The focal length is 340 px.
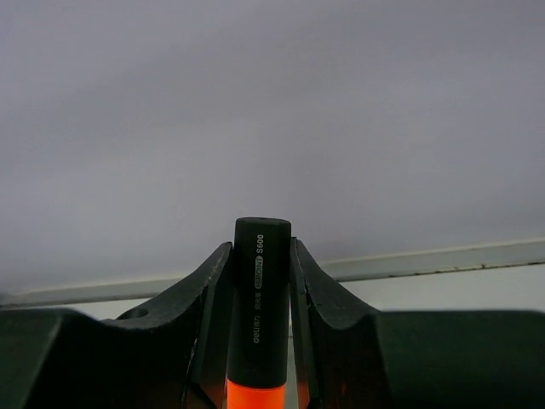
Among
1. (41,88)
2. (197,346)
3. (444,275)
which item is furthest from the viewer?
(444,275)

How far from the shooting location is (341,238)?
407 mm

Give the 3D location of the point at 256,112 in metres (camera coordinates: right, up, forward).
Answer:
(-0.015, 0.084, 0.299)

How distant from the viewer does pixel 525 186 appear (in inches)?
12.86

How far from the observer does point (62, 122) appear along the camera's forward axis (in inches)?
12.87

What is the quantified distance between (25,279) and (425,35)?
2.171 ft

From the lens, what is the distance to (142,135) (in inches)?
12.96

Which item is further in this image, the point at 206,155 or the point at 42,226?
the point at 42,226

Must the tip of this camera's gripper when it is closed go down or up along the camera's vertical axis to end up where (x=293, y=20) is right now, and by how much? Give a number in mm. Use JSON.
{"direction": "up", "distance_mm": 156}

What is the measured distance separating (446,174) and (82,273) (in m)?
0.529

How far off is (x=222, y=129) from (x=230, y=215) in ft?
0.383

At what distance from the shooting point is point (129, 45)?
268 millimetres

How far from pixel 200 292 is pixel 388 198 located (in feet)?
0.990

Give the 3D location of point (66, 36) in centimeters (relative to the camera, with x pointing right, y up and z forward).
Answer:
(-16.7, 13.7, 26.8)

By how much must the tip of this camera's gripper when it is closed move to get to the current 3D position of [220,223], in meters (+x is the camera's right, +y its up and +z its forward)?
(-0.059, -0.001, 0.260)

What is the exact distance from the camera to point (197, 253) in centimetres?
45.7

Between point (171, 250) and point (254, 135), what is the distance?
22.4 cm

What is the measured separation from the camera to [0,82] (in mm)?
302

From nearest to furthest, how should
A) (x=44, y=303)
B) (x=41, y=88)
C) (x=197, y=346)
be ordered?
1. (x=197, y=346)
2. (x=41, y=88)
3. (x=44, y=303)

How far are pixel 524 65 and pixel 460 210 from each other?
15.4 cm

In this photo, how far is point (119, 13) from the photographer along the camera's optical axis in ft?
0.825

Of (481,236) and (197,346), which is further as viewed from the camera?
(481,236)

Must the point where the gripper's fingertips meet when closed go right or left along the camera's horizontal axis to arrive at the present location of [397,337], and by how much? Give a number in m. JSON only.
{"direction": "right", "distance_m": 0.017}

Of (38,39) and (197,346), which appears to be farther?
(38,39)

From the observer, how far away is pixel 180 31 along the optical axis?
0.842 ft

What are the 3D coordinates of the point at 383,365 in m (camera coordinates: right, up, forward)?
(0.011, -0.016, 0.034)

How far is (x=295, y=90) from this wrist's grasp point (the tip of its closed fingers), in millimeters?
179
